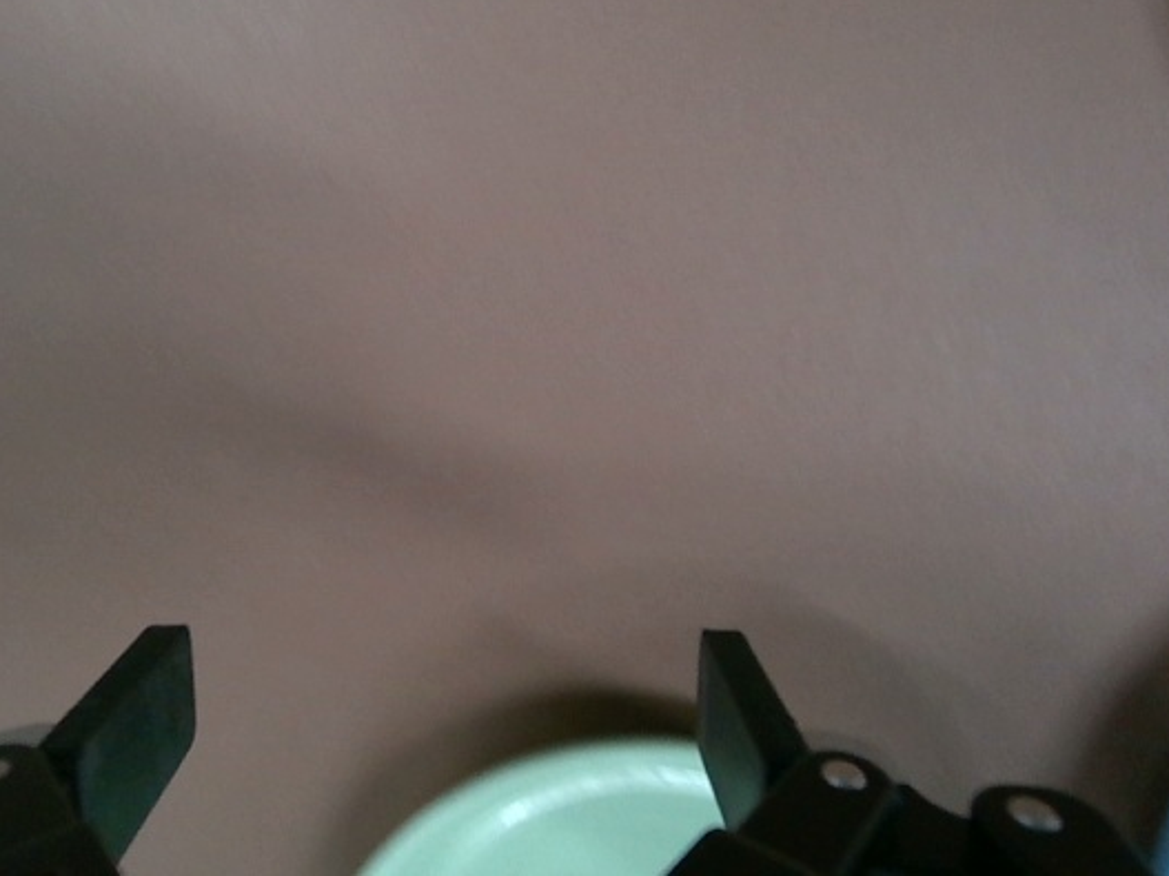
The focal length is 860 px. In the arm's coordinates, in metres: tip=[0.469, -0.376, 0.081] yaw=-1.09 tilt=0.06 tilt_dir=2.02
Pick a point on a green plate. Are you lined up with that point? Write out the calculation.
Green plate: at (617, 808)
Going straight down, the gripper lands at: (484, 538)
Offset right in the picture ≈ 0.038 m
Offset up in the picture ≈ -0.082 m
Picture right, in the arm's axes = (cos(yaw), sin(yaw)) = (cos(-1.09), sin(-1.09)) = (0.462, -0.887)
Picture up, in the arm's axes = (-sin(yaw), cos(yaw)) = (0.887, 0.462)
Move = offset right * picture right + offset up * picture up = 0.038 * (0.462, -0.887) + (-0.082) * (0.887, 0.462) = (-0.055, -0.072) m
New position = tip + move = (0.469, -0.376) + (-0.055, -0.072) = (0.414, -0.448) m
Distance to move = sqrt((-0.055)^2 + (-0.072)^2) = 0.091 m
Lined up (within 0.02 m)? 0.091 >= 0.02, so no
